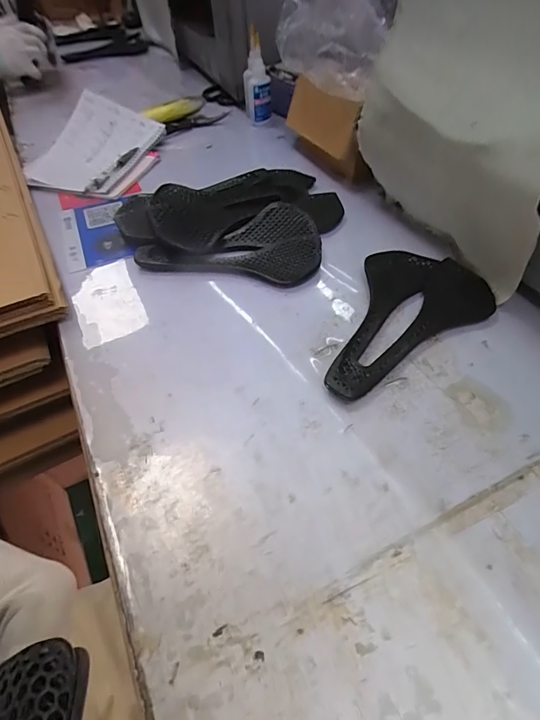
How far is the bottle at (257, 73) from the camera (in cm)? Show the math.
Edges: (252, 24), (255, 123)
Actual size ≈ 17.2 cm
Apparent size = sqrt((255 - 252)^2 + (123 - 24)^2) = 99 px
Focal length ≈ 420 px
Distance from the camera = focal length * actual size / apparent size = 420 * 17.2 / 99 = 73.0 cm
